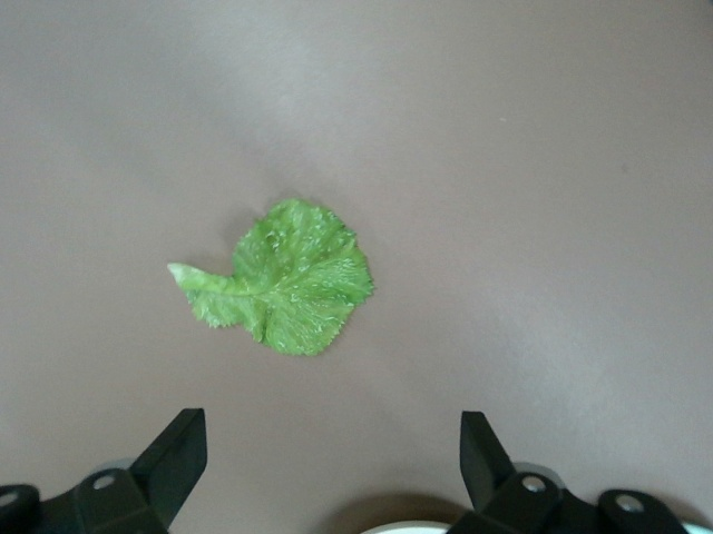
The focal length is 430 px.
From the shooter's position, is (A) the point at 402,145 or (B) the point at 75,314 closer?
(A) the point at 402,145

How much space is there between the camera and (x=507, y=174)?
13.85 inches

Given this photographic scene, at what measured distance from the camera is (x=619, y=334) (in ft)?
1.22

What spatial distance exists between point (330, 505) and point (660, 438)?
12.08 inches

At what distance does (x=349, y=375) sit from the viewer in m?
0.39

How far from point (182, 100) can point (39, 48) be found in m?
0.12

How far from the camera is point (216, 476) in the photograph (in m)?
0.40

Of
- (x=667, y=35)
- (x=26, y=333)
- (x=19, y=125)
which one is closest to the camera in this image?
(x=667, y=35)

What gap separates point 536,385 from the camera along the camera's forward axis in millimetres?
380

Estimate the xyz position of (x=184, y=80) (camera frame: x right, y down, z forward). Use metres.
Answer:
(-0.142, -0.155, 0.347)

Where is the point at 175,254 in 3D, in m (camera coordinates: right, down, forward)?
(-0.159, -0.015, 0.371)

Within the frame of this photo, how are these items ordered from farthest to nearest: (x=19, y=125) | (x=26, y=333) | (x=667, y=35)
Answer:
(x=26, y=333) > (x=19, y=125) > (x=667, y=35)

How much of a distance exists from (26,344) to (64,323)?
4.2 cm

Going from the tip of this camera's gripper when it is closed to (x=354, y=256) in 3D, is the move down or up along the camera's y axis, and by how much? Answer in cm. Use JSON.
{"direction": "up", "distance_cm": 7.5}

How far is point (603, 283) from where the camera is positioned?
364mm

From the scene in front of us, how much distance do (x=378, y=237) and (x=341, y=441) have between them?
0.19 m

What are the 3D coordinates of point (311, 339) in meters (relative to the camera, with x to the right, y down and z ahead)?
(-0.042, 0.058, 0.371)

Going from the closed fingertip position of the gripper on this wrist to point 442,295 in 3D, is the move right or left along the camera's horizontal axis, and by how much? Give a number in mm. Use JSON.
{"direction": "right", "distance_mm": 81}

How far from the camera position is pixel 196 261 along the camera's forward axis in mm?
372

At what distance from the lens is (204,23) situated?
34.0cm

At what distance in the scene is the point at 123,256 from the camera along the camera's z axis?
0.37 metres

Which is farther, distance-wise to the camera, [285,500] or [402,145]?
[285,500]

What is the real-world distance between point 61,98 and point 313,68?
0.21 meters

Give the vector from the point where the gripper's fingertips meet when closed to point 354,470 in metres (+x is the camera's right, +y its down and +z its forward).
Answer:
(0.005, 0.122, 0.234)

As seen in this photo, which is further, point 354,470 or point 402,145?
point 354,470

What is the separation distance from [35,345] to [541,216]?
1.510 ft

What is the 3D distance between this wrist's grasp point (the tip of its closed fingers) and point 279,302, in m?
0.21
